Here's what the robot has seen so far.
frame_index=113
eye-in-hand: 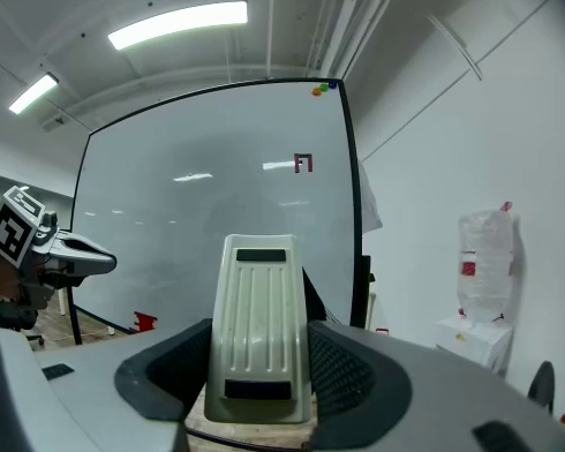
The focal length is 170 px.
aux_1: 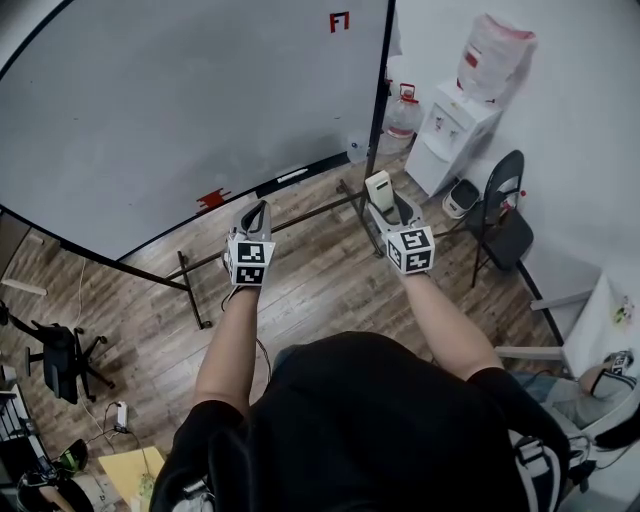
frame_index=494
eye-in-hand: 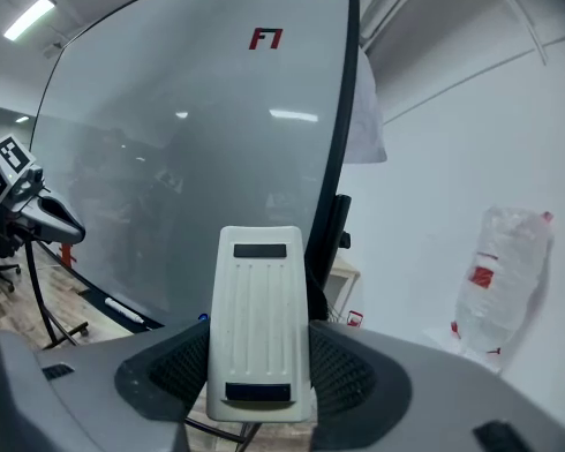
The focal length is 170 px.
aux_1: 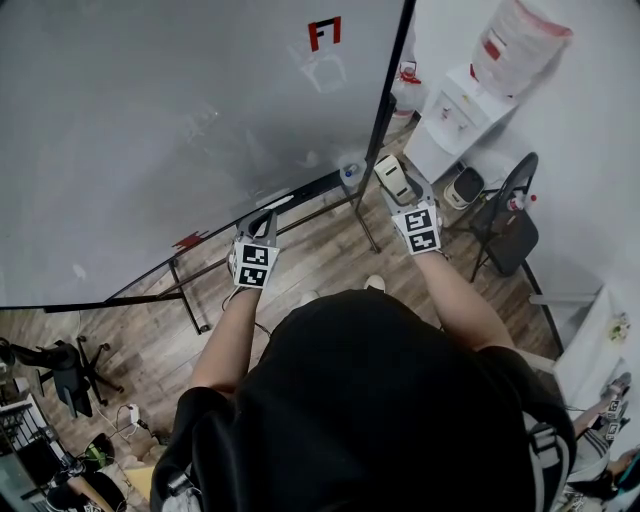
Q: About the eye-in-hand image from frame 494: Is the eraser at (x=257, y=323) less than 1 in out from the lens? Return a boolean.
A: false
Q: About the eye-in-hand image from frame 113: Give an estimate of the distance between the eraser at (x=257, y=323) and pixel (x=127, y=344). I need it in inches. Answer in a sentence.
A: That's roughly 2.8 in.
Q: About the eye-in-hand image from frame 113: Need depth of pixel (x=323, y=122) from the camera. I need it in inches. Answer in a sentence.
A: Pixel (x=323, y=122) sits about 19.2 in away.
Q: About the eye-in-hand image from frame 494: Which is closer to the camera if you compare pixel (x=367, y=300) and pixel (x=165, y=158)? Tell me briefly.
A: Pixel (x=165, y=158), by the look of it.
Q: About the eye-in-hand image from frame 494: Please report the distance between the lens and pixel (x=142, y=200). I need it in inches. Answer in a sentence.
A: The camera is 10.0 in from pixel (x=142, y=200).
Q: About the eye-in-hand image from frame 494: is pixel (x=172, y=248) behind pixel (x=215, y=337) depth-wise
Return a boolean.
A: true
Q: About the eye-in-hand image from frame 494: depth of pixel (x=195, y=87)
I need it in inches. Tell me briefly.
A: Roughly 9.0 in from the viewpoint.
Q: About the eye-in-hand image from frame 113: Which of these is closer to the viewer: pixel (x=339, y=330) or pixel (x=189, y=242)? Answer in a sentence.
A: Pixel (x=339, y=330) sits closer.
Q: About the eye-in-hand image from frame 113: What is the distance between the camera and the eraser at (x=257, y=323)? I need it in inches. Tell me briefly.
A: 3.8 in or so.
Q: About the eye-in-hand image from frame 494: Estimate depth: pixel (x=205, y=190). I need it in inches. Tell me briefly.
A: Estimated at 9.8 in.
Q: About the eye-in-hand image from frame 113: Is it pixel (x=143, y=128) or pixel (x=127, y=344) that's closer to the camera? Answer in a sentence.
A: The closer one is pixel (x=127, y=344).
